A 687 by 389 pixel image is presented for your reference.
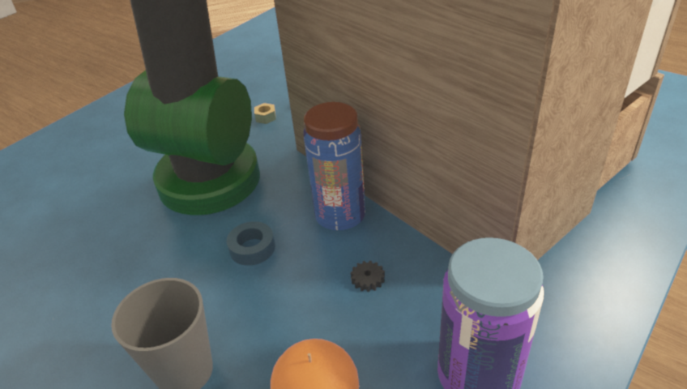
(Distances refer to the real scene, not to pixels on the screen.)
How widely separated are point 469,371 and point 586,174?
275mm

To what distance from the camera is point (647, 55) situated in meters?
0.607

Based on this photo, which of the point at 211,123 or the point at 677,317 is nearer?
the point at 211,123

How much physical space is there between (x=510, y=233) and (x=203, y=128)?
1.184ft

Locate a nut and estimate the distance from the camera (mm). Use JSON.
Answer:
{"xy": [265, 113], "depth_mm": 883}

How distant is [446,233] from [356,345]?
0.169 metres

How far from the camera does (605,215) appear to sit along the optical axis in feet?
2.239

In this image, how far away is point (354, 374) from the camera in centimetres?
48.5

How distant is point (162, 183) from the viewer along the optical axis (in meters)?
0.735

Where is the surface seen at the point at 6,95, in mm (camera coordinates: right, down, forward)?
(-1438, -424, 2385)

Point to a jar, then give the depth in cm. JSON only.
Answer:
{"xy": [488, 314], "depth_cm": 41.7}

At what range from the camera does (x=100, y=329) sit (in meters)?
0.605

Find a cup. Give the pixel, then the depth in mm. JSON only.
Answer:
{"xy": [161, 324], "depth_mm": 549}

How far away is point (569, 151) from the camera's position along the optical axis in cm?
54.8

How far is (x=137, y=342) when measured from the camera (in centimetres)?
52.4

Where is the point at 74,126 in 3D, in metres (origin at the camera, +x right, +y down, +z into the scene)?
(-0.446, -0.114, 0.928)

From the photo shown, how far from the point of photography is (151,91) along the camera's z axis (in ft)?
2.206

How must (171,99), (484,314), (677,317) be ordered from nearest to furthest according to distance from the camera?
1. (484,314)
2. (171,99)
3. (677,317)

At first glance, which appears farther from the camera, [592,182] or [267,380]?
[592,182]

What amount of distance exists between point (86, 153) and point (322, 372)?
0.590m
